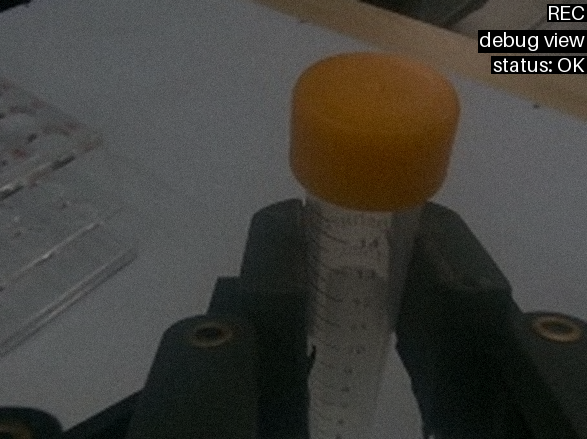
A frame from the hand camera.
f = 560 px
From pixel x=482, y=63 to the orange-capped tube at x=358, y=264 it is 43.2 cm.
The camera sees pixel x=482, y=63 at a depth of 45.7 cm.
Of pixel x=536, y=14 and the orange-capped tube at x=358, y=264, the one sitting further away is pixel x=536, y=14.
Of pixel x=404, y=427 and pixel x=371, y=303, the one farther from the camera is pixel x=404, y=427.
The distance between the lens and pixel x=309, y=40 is 44.3 cm.
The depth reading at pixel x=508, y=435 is 7.4 cm.
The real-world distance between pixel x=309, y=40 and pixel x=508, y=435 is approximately 40.6 cm.
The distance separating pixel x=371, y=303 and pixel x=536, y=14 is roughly 235.3 cm.
